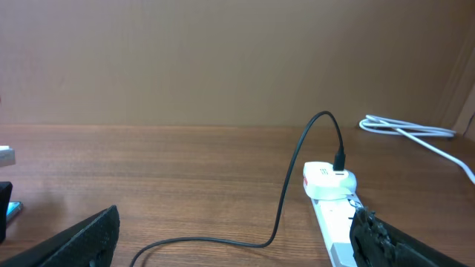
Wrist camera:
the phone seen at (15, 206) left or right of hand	left
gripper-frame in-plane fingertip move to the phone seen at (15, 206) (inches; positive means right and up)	-13, -7
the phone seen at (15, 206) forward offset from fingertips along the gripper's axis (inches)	8
